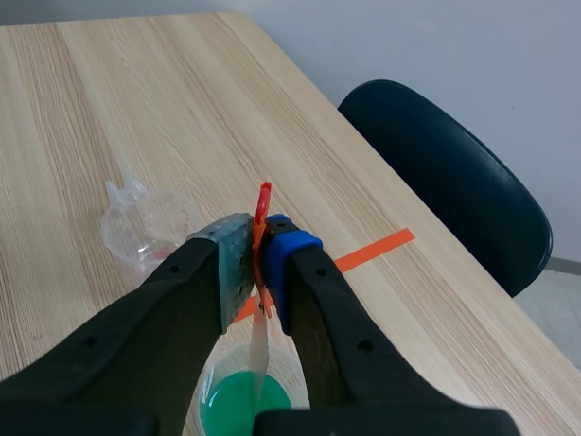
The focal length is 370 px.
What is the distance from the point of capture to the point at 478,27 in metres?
0.819

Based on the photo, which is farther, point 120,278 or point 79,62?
point 79,62

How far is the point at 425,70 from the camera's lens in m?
0.906

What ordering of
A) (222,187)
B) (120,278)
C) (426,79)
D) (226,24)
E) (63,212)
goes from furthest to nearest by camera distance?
(426,79)
(226,24)
(222,187)
(63,212)
(120,278)

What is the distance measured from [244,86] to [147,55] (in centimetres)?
18.7

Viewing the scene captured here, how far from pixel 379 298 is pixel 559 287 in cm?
140.0

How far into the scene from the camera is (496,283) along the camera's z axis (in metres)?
0.505

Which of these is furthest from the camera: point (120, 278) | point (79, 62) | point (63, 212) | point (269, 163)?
point (79, 62)

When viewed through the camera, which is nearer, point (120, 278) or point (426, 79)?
point (120, 278)

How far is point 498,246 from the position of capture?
0.529 meters

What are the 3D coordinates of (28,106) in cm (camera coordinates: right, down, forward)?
(-38.4, -16.4, 54.1)

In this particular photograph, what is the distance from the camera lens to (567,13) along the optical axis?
780 mm

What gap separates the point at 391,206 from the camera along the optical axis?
1.827 feet

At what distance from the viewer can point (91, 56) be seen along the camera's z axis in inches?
25.22

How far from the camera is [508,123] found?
0.992 metres

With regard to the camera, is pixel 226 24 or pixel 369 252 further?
pixel 226 24

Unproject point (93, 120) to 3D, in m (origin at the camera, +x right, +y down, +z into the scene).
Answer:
(-0.293, -0.145, 0.549)

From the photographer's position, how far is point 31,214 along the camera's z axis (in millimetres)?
436

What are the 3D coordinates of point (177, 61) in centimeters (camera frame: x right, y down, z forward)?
(-20.7, -28.7, 67.9)

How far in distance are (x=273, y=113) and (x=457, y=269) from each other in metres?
0.385

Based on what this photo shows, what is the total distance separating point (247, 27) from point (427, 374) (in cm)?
74.8

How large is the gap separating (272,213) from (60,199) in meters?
0.266

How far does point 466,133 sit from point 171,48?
0.551 meters
